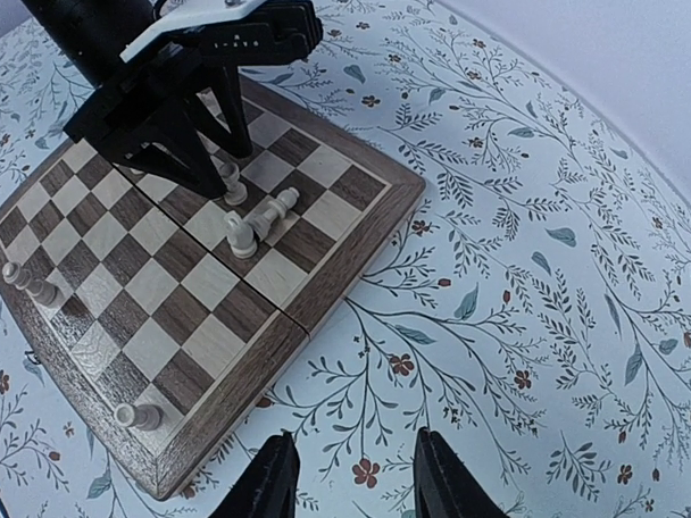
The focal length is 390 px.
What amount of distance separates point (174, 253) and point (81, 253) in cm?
7.9

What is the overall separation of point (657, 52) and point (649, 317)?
295mm

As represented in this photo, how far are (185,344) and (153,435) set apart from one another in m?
0.06

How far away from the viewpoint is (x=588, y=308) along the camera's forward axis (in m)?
0.27

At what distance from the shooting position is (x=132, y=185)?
10.46 inches

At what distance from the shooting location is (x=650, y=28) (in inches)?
11.04

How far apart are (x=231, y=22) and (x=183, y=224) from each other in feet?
0.50

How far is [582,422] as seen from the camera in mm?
234

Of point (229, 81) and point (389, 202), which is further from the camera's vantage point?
point (389, 202)

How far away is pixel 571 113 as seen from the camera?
37.1cm

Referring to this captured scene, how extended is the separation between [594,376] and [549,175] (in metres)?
0.19

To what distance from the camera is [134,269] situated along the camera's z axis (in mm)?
238

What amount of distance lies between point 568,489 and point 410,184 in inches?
10.11

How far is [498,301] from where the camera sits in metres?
0.27

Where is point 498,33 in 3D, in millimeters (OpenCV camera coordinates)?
(212, -313, 446)

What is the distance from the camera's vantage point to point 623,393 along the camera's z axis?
0.24m

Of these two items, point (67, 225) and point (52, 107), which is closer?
point (67, 225)

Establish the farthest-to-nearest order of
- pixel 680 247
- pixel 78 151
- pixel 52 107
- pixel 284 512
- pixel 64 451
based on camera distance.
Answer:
1. pixel 52 107
2. pixel 680 247
3. pixel 78 151
4. pixel 64 451
5. pixel 284 512

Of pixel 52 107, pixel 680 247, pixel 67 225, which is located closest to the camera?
pixel 67 225

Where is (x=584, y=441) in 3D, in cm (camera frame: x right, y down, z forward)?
(17.7, 13.6, 22.8)

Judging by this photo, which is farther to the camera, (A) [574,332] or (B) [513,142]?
(B) [513,142]

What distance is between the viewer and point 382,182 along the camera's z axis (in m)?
0.28

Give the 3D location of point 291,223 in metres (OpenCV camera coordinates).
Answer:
(-0.036, -0.024, 0.260)
